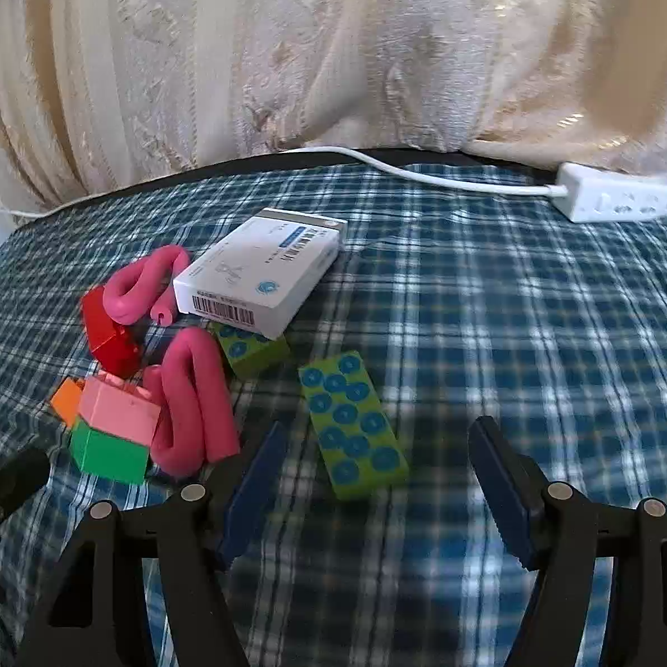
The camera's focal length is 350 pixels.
Input: depth check: the green dotted block located at (356, 440) vs the white box located at (253, 279), which is farther
(A) the white box
(B) the green dotted block
Output: A
Input: What does the green dotted block located at (356, 440) measure across?
(A) 1.5 centimetres
(B) 2.7 centimetres
Output: B
Input: What's the camera depth reading for the white power strip?
(A) 36.4 centimetres
(B) 57.5 centimetres
(C) 23.1 centimetres
Output: C
